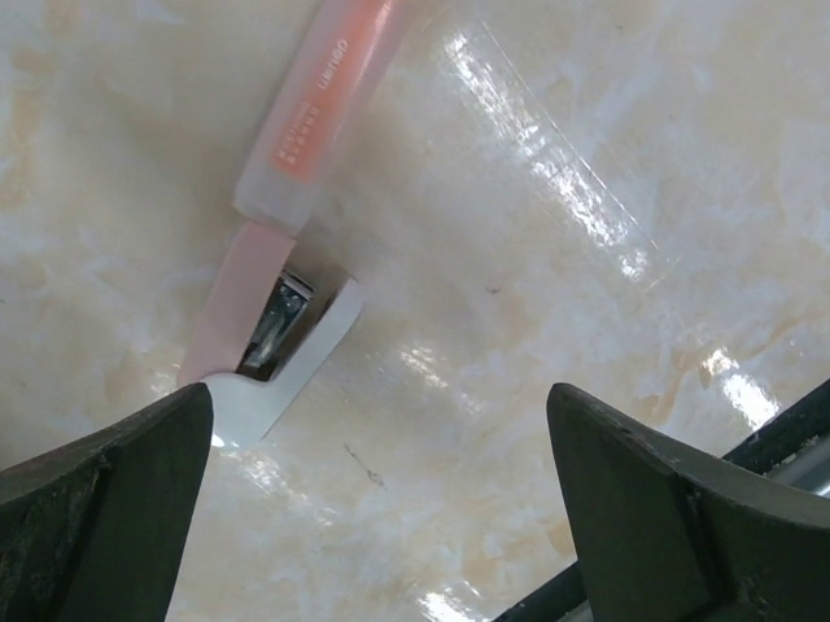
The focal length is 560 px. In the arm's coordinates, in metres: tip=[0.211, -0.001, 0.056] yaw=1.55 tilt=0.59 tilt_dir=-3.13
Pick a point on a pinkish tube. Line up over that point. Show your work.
Pinkish tube: at (361, 26)
Spot straight below the gripper: (384, 339)
Offset right in the picture ≈ -0.006 m
Offset up in the picture ≈ 0.094 m
Picture right, in the arm's axes = (cos(yaw), sin(yaw)) = (cos(1.55), sin(1.55)) = (0.021, 1.000)
Picture up, in the arm's axes = (-sin(yaw), cos(yaw)) = (-1.000, 0.021)
Move = offset right · picture right + offset up · picture up = -0.006 · (0.021, 1.000) + 0.094 · (-1.000, 0.021) = (-0.094, -0.004) m
Goal = tip + move = (0.211, -0.001) + (-0.094, -0.004) = (0.117, -0.005) m
Distance to move = √((-0.094)² + (-0.004)²) = 0.094 m
Lined up before moving (within 0.02 m)? 0.094 ≥ 0.02, so no
